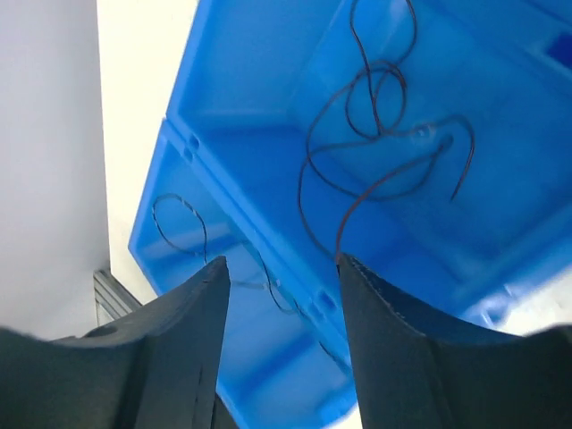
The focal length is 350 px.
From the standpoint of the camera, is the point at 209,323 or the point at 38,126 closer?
the point at 209,323

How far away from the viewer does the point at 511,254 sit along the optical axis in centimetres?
19.9

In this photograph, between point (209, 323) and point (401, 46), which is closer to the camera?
point (209, 323)

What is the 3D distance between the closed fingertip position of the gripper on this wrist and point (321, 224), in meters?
0.08

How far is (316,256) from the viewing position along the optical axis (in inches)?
7.87

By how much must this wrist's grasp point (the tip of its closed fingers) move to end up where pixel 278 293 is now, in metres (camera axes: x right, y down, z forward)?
(-0.008, 0.060, 0.214)

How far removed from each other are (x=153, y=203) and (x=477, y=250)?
24.9cm

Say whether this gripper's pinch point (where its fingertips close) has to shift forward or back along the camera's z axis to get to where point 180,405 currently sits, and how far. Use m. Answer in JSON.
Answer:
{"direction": "back", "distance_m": 0.068}

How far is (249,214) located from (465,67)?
16.1 centimetres

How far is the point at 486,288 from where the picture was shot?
0.19 metres

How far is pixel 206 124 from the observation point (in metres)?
0.24

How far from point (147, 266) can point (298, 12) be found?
0.24m

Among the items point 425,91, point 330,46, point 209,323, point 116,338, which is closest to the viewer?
point 116,338

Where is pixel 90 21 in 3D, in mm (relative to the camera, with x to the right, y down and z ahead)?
(-319, -322, 560)

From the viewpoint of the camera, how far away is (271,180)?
0.767ft

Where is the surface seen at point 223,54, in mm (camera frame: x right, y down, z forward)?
(-41, -106, 223)

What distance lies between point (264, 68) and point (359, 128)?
84mm

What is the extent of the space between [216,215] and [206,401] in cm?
27.4

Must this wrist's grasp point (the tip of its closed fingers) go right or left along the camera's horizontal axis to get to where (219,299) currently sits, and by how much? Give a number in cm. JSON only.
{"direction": "left", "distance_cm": 2.3}

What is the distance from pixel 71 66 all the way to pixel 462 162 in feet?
2.01

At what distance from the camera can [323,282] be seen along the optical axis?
0.19 metres

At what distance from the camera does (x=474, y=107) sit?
21.6 cm

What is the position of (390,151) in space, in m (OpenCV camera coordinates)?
(0.076, -0.050, 0.257)

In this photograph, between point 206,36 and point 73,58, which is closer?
point 206,36

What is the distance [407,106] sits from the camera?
242 mm

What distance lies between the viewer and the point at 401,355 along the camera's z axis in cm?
7.1

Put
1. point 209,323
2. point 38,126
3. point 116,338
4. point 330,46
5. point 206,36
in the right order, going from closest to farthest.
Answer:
point 116,338 < point 209,323 < point 206,36 < point 330,46 < point 38,126
